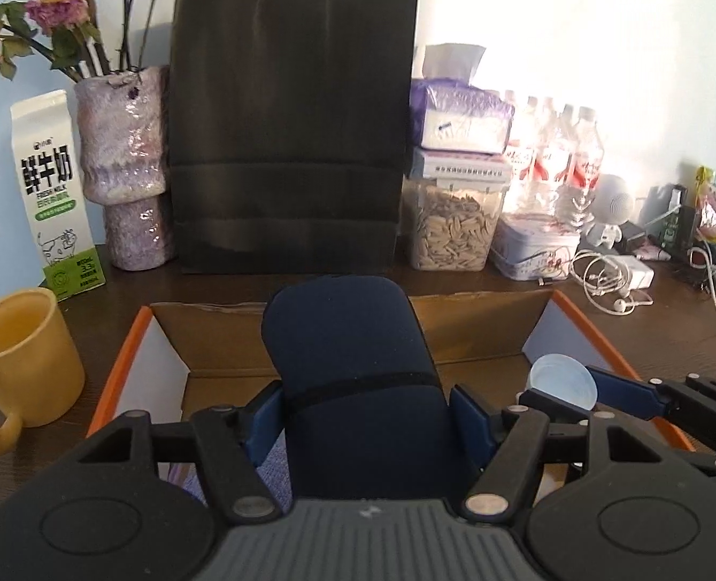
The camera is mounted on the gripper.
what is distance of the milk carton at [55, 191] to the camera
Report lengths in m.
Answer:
Maybe 0.326 m.
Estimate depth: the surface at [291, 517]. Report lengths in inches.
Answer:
The depth is 2.2 in.
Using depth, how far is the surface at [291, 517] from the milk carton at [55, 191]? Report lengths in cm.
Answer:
I get 43.6 cm.
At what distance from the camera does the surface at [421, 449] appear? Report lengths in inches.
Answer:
Depth: 4.7 in.
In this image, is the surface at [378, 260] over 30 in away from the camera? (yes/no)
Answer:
No.
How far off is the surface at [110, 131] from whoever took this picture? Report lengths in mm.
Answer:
About 340 mm from the camera.
